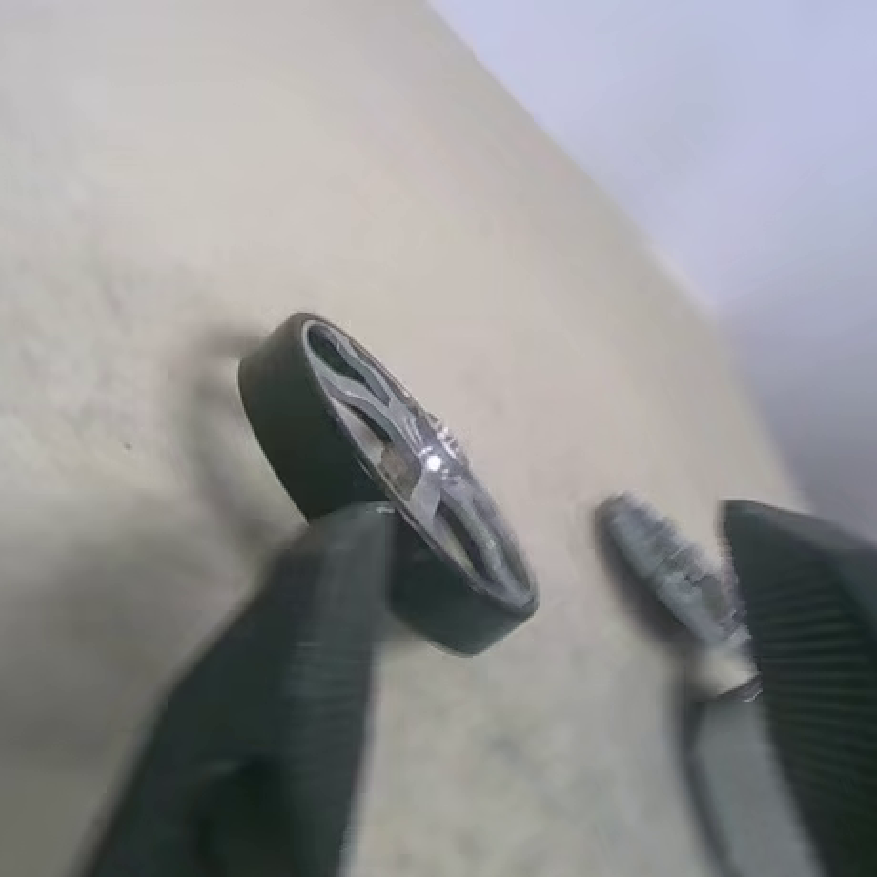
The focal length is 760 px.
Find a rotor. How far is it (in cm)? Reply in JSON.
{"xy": [378, 475], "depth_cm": 14.2}
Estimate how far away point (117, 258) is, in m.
0.144
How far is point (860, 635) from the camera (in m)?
0.069
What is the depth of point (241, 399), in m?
0.148
